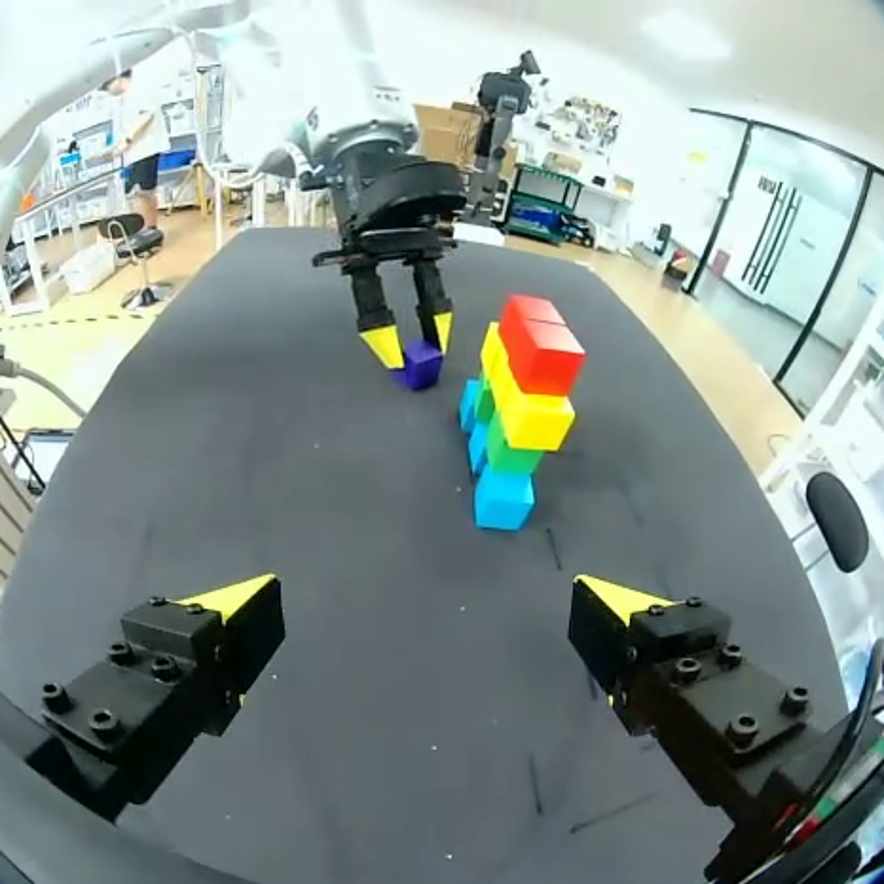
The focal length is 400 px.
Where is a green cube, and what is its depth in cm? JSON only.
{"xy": [511, 460], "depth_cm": 23.4}
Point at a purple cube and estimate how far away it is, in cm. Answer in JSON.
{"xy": [422, 359], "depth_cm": 32.6}
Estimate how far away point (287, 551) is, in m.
0.218
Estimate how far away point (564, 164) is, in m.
3.464
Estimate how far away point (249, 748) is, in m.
0.134
